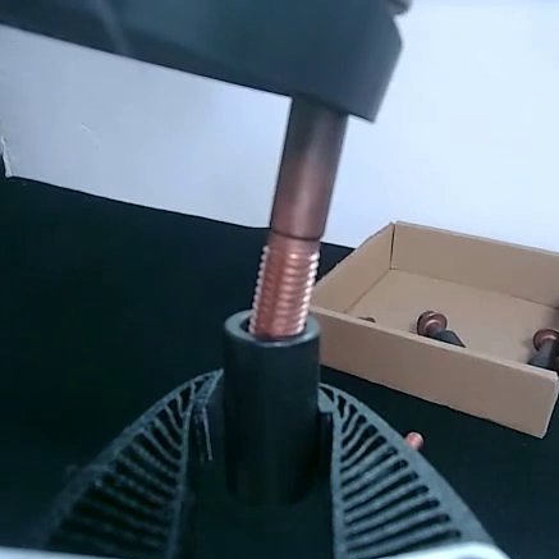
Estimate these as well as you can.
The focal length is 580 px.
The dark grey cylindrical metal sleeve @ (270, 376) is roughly 1.8 cm across.
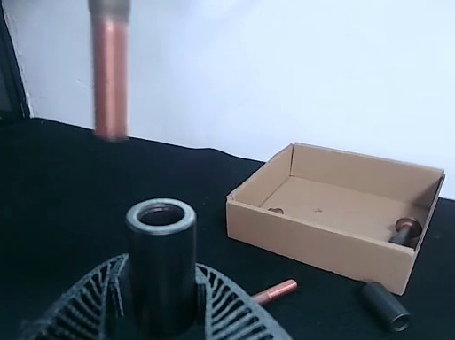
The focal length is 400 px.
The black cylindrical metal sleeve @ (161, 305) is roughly 1.9 cm across.
